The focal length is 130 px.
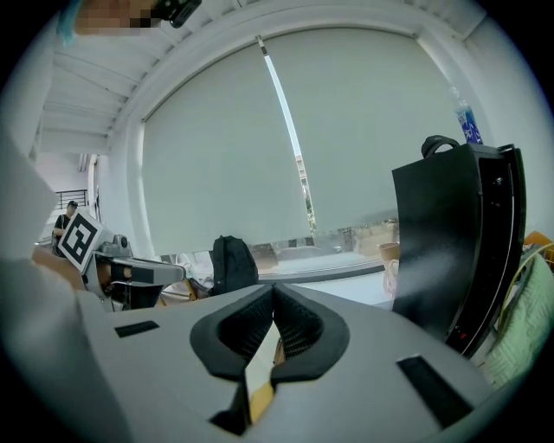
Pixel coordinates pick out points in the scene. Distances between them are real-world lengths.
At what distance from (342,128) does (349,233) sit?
838 mm

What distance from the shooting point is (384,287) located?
60.9 cm

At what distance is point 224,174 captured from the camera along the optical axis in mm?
878

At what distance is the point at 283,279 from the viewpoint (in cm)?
96.6

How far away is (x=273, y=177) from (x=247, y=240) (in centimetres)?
47.8

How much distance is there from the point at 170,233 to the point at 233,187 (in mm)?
872

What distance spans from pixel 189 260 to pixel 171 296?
15.82 inches

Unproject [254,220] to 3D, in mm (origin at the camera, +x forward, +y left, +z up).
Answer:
(886, 155, -10)

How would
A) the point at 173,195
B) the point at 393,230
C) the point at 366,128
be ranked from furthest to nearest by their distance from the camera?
the point at 173,195 → the point at 393,230 → the point at 366,128

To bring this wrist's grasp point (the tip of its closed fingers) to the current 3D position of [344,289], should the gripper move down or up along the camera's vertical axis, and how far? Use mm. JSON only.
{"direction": "down", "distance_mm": 416}

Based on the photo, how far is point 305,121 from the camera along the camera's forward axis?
0.700 m

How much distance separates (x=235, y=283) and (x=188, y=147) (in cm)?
117.0

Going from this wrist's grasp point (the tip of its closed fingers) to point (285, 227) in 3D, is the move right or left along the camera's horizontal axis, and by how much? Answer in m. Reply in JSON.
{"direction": "right", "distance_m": 0.064}

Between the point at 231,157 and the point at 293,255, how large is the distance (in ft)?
3.291

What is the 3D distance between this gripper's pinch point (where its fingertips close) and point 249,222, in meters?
0.809

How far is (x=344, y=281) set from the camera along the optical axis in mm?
821

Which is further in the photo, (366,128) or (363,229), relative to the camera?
(363,229)

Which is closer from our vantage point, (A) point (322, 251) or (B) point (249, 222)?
(B) point (249, 222)

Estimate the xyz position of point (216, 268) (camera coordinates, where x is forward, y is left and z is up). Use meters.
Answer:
(0.850, 0.427, -0.357)

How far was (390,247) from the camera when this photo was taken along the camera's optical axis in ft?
2.038

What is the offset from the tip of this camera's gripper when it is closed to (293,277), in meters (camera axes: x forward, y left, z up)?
(0.856, -0.135, -0.405)

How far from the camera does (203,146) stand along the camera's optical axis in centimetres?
88.5

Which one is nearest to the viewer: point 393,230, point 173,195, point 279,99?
point 279,99

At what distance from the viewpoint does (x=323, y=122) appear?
2.223 ft

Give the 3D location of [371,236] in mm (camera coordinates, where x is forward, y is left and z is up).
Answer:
(1000, -843, -159)

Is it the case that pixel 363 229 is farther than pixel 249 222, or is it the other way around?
pixel 363 229

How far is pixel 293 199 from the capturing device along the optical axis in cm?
81.6
